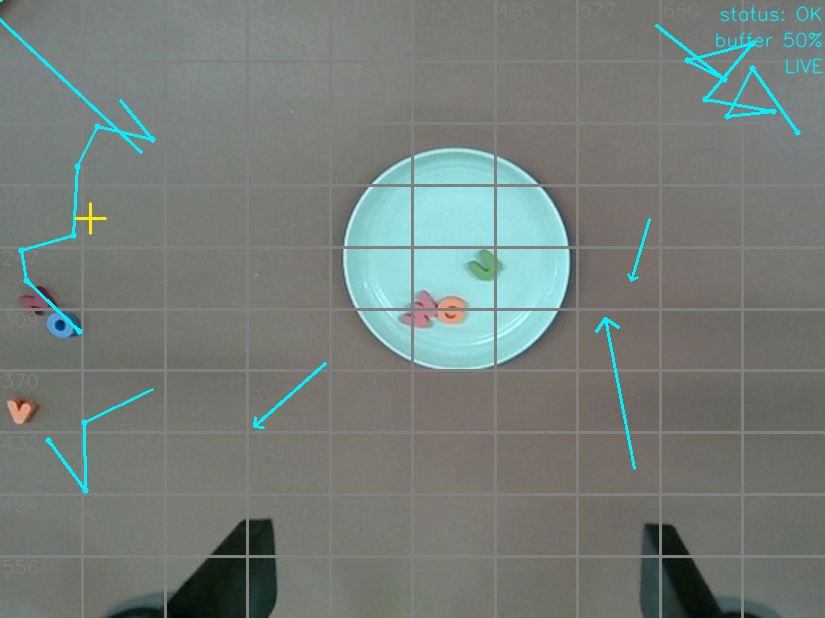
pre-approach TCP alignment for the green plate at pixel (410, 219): Left: 0.070 m, up: 0.094 m
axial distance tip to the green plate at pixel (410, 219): 0.408 m
